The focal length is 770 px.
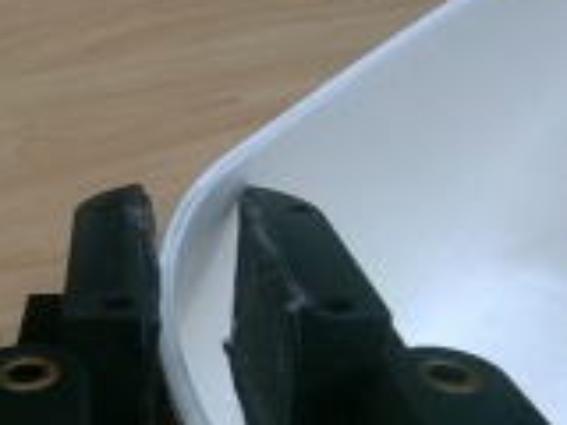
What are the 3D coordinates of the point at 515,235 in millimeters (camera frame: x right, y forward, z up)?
(80, 296, -8)

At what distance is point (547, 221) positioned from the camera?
29.8 cm

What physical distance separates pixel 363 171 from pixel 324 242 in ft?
0.34

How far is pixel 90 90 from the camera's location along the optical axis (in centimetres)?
34.5

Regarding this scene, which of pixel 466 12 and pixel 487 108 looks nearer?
pixel 466 12

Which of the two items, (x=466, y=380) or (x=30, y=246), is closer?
(x=466, y=380)

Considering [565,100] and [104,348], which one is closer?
[104,348]

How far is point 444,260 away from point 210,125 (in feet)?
0.42

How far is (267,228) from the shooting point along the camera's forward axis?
0.10 meters

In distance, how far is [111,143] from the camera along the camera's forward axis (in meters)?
0.32

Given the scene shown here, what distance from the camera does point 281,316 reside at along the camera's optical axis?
8.3 centimetres

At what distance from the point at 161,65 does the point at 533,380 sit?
0.21 metres

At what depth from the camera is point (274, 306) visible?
3.36 inches

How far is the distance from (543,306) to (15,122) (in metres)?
0.22

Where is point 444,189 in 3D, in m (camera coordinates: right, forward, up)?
(0.046, 0.246, 0.007)

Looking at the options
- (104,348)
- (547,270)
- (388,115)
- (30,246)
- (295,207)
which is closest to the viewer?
(104,348)

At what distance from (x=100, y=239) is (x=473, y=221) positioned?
201 mm

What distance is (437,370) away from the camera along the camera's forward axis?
7.7 cm

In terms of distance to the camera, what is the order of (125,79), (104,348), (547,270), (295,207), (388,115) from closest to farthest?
(104,348), (295,207), (388,115), (547,270), (125,79)

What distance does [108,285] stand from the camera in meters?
0.08

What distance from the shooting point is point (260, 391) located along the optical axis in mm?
92

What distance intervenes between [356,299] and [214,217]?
4.9 cm

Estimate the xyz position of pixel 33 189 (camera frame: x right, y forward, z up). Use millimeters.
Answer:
(-98, 291, 9)
